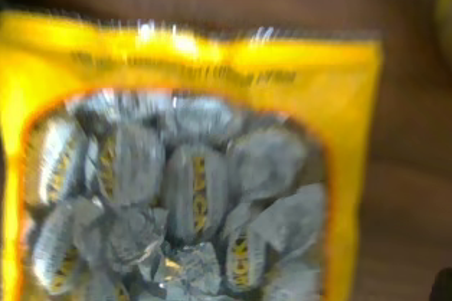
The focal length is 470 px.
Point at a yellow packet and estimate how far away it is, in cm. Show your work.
Position in the image: (180, 133)
Edges: (4, 202), (358, 227)
Size in pixels = √((358 − 4)² + (227 − 202)²) = 355 px
Actual size ≈ 9.2 cm
Distance = focal length × actual size ÷ size in pixels = 470 × 9.2 ÷ 355 = 12.2 cm
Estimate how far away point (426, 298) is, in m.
0.135
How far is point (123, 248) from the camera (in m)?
0.109
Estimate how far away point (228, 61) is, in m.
0.124
